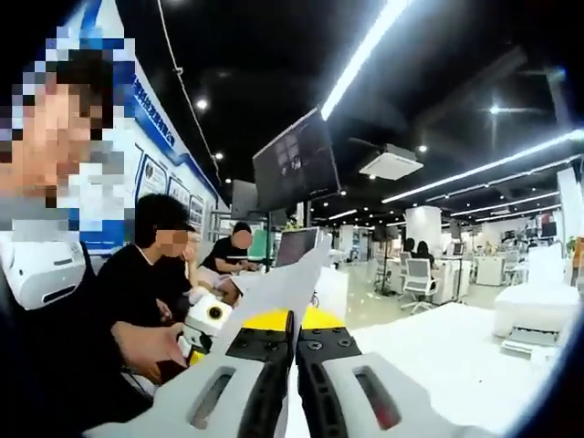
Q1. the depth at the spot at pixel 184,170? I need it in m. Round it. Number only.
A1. 2.9

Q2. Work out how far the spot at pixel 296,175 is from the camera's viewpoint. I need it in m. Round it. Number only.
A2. 0.8

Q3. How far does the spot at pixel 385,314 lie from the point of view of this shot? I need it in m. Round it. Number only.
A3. 2.7

